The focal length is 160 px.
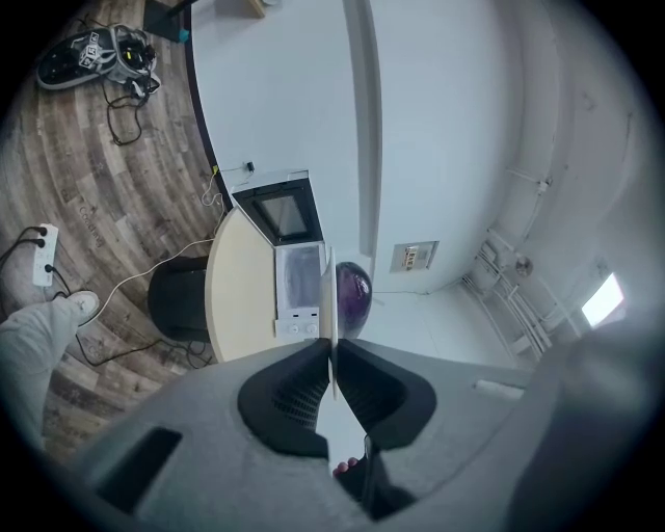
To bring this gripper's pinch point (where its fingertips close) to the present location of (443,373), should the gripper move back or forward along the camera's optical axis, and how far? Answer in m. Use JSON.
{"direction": "back", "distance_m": 0.055}

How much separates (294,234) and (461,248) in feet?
6.93

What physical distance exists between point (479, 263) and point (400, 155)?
1988 mm

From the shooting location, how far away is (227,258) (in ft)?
1.38

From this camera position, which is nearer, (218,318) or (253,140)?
(218,318)

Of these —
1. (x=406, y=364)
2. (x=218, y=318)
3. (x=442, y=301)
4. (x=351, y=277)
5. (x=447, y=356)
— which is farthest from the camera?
(x=442, y=301)

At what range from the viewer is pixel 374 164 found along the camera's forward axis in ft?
3.87

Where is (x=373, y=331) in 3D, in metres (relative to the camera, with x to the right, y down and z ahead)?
(0.519, 0.885, 1.914)

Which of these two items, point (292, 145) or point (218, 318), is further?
point (292, 145)

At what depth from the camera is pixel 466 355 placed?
1.46 m

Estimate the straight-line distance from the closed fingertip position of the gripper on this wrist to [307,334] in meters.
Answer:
0.55

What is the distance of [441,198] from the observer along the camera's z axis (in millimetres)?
1256

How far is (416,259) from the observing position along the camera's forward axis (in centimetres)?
182.3

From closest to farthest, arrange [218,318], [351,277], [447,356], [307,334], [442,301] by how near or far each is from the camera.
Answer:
1. [351,277]
2. [218,318]
3. [307,334]
4. [447,356]
5. [442,301]

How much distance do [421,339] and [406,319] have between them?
0.33 m

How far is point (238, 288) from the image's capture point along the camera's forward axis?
460 millimetres

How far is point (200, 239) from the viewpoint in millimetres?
1250

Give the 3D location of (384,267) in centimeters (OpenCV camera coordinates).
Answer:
(62.0, 4.1, 184.1)

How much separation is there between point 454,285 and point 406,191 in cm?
194.0

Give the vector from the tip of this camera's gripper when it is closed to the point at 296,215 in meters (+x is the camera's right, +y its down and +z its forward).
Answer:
(-0.140, -0.227, 0.428)

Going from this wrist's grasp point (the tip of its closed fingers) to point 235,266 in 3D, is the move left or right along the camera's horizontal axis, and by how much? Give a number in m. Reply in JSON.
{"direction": "left", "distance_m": 0.324}

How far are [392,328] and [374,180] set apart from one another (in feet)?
5.81

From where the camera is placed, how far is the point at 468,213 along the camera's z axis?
135.8cm

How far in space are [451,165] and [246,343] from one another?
1826mm

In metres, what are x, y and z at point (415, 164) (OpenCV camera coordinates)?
(0.657, -0.805, 1.057)

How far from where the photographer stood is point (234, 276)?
44.6cm

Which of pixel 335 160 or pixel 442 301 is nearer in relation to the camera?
pixel 335 160
